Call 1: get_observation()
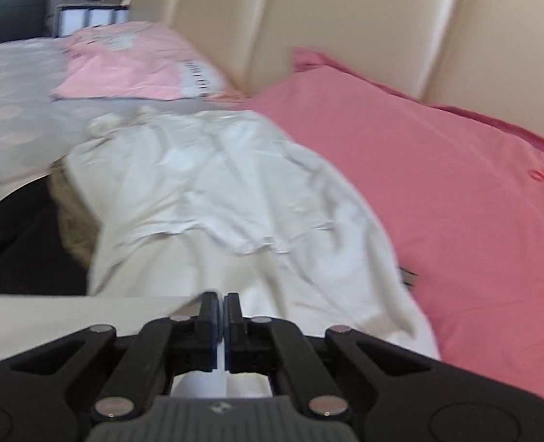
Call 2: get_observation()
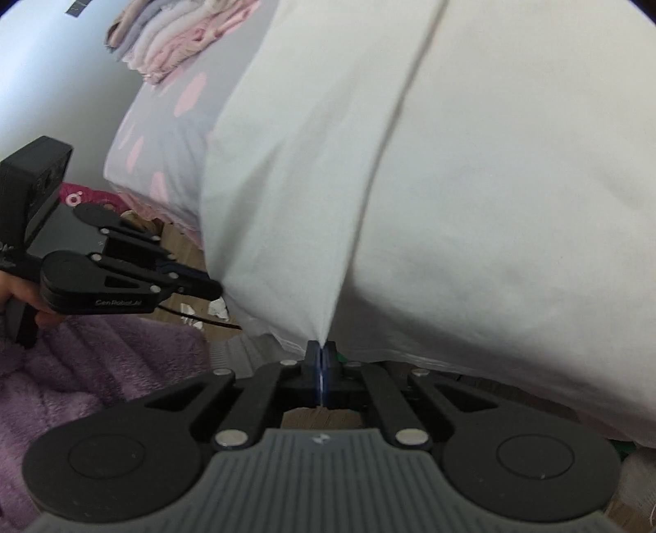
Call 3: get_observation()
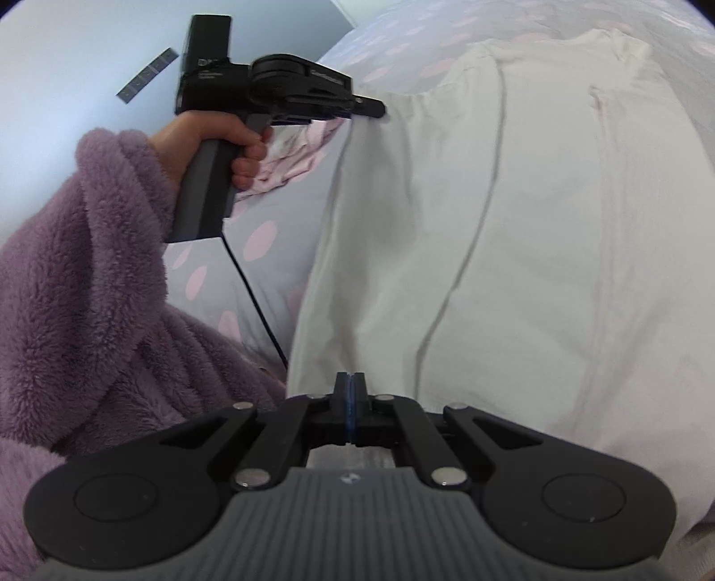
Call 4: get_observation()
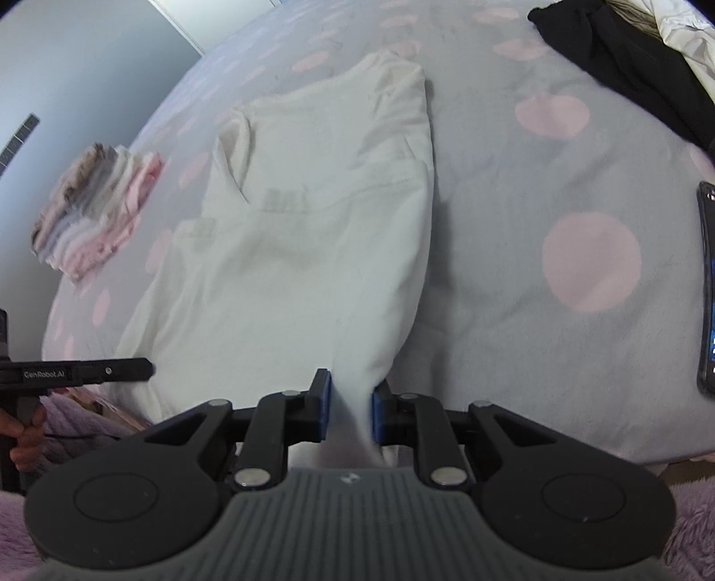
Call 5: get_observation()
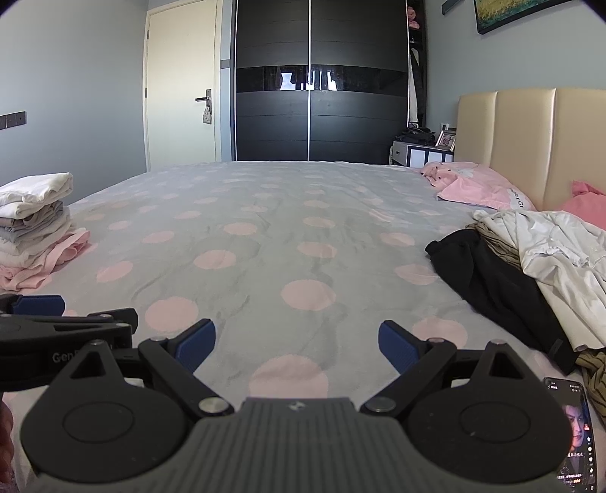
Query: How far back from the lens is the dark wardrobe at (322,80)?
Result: 218.2 centimeters
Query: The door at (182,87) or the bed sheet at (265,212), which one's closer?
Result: the bed sheet
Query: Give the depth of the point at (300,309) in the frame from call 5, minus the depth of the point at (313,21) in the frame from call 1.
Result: -33.4 centimeters
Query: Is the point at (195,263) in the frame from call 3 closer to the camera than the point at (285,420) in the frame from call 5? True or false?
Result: false
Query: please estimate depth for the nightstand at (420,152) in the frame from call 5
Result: 167.3 centimeters
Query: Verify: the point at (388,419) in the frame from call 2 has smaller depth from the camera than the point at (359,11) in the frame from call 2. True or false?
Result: true
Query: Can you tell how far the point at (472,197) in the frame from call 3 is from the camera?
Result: 26.0 centimeters
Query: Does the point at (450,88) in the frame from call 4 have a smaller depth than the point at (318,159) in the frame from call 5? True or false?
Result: true
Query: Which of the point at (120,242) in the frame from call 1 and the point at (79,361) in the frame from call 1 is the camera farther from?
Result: the point at (120,242) in the frame from call 1
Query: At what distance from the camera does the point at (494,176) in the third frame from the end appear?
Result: 26.3 centimeters
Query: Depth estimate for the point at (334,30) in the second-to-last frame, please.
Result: 53.6 centimeters
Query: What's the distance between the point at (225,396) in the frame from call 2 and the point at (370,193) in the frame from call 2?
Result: 9.2 centimeters
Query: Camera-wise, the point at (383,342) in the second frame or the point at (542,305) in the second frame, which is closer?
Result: the point at (542,305) in the second frame
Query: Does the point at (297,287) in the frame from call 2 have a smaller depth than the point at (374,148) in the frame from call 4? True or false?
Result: true
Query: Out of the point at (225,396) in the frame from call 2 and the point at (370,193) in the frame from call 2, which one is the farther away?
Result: the point at (370,193) in the frame from call 2
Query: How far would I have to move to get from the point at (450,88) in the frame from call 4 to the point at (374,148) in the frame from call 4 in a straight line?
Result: 14.2 centimeters
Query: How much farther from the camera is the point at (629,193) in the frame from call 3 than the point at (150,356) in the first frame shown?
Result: 10.4 centimeters
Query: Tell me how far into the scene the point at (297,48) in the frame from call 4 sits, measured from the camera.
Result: 56.1 centimeters
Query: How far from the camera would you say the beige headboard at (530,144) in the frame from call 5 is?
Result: 81.5 centimeters
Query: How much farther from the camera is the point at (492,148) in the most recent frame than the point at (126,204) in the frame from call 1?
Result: 77.2 centimeters
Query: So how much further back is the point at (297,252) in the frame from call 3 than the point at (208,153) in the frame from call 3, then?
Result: 18.5 centimeters
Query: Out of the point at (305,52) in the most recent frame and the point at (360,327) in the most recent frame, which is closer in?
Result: the point at (360,327) in the most recent frame
